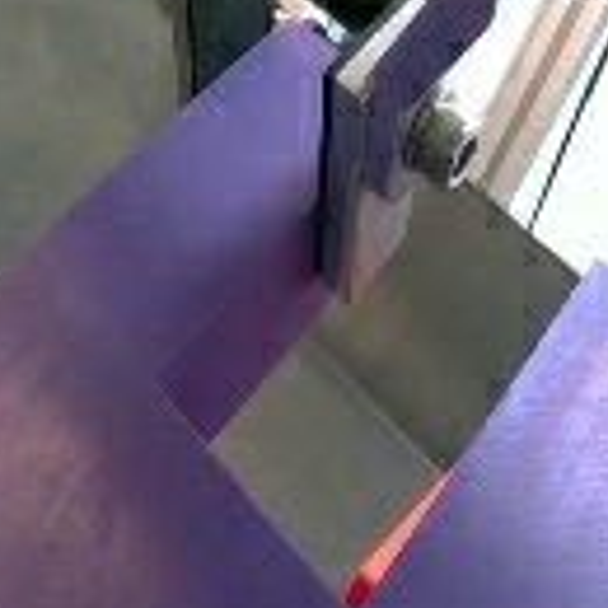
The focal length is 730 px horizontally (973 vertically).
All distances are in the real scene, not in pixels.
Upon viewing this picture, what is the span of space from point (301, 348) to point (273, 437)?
137 mm

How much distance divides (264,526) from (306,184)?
6.6 cm

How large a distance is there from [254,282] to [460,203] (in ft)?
1.441

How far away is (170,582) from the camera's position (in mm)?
126

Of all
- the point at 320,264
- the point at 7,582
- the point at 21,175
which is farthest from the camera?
the point at 21,175

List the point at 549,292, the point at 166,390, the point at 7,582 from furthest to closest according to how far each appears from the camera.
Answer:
the point at 549,292 → the point at 166,390 → the point at 7,582

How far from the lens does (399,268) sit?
23.00 inches

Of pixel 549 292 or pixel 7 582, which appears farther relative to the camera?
pixel 549 292

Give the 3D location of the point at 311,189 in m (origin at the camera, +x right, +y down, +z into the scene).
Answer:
(0.001, -0.020, 0.172)

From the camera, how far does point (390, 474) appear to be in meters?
0.502

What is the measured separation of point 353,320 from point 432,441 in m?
0.094

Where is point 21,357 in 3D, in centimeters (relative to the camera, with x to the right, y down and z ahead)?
(-5.7, 0.8, 14.4)

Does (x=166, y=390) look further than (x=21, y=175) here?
No

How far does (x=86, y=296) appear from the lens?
0.152m

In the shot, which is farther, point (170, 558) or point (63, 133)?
point (63, 133)

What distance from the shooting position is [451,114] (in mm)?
154

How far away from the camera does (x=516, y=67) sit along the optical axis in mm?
641

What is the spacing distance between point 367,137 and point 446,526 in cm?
6.1

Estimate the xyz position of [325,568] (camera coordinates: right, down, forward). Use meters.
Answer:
(0.010, 0.101, 0.370)

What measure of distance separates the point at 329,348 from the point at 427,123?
43.9 centimetres

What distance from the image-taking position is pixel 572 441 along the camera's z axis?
14.3 centimetres

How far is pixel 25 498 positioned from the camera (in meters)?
0.130

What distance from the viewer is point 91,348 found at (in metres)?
0.146
